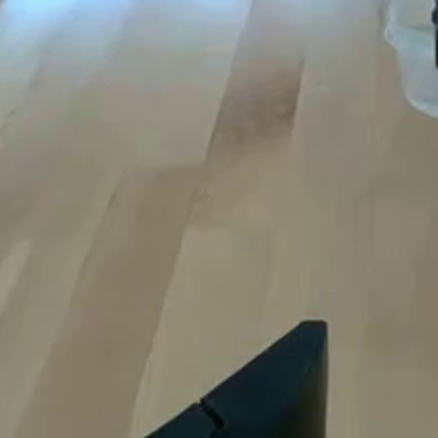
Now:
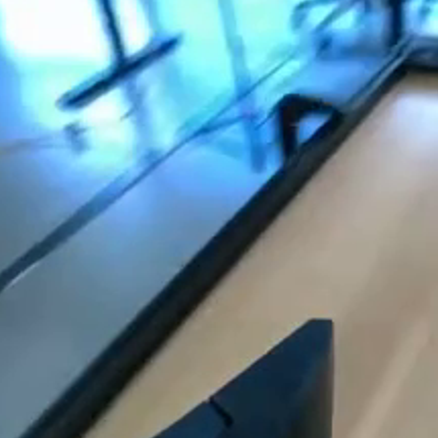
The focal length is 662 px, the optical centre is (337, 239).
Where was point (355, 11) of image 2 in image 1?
out of view
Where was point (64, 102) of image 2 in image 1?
out of view
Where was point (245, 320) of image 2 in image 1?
out of view
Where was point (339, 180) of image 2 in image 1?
out of view
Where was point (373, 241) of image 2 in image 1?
out of view
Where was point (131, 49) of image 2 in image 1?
out of view
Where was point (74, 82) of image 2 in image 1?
out of view
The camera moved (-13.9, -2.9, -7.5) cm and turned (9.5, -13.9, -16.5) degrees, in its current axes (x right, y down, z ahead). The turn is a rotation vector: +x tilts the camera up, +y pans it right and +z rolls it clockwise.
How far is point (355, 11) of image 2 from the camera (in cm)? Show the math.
Same point in image 1: out of view, so can't triangulate
Estimated depth ~ 326.4 cm
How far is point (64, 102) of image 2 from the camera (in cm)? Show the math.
Same point in image 1: out of view, so can't triangulate
Estimated depth ~ 284.3 cm
